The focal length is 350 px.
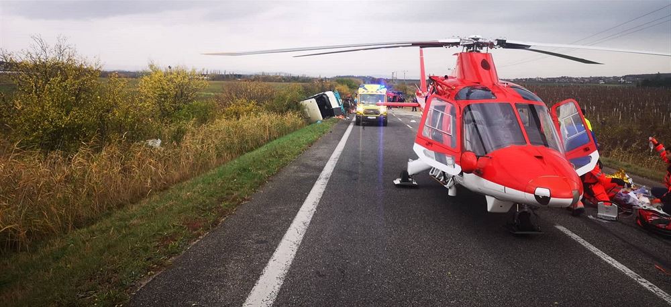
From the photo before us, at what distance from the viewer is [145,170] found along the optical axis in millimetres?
9031

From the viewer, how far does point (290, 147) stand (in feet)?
40.2

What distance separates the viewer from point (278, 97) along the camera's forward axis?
27.5 meters

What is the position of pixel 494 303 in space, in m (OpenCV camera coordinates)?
(1.47, 1.39, 3.21)

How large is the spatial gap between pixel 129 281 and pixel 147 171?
623cm

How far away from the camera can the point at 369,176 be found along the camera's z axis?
27.8 feet

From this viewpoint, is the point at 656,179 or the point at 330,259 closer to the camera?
the point at 330,259

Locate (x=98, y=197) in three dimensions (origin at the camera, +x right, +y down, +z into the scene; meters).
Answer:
(-4.88, 0.91, 7.15)

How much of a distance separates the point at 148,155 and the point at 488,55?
9.26 metres

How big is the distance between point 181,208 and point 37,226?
2358 mm

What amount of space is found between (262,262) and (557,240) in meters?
4.03

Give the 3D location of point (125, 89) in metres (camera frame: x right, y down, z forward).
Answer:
(-7.94, -2.44, 13.12)

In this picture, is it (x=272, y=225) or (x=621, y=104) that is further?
(x=621, y=104)

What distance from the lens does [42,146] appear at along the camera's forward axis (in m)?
9.50

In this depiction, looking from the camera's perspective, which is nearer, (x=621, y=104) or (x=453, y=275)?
(x=453, y=275)

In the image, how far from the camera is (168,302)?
3109mm

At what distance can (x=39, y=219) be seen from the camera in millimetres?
5871

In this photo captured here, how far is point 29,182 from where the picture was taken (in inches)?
263

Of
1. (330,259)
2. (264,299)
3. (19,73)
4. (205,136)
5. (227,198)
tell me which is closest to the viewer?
(264,299)

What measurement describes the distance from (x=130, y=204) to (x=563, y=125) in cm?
858

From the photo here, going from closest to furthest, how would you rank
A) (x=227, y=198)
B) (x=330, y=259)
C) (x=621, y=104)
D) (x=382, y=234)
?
(x=330, y=259), (x=382, y=234), (x=227, y=198), (x=621, y=104)

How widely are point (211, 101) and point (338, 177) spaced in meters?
18.4

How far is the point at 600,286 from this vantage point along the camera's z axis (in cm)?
357
